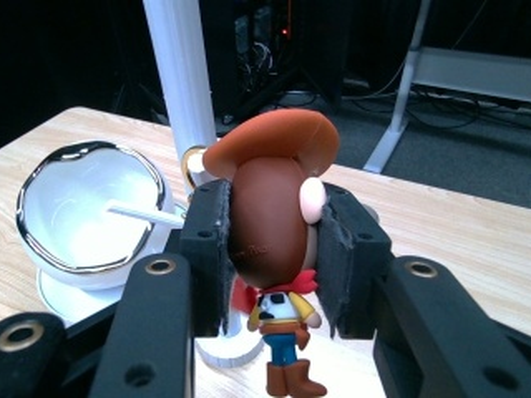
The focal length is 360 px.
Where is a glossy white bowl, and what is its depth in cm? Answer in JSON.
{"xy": [85, 242], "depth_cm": 35.3}
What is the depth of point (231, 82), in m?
1.541
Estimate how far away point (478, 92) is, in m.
1.345
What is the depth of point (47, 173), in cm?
31.7
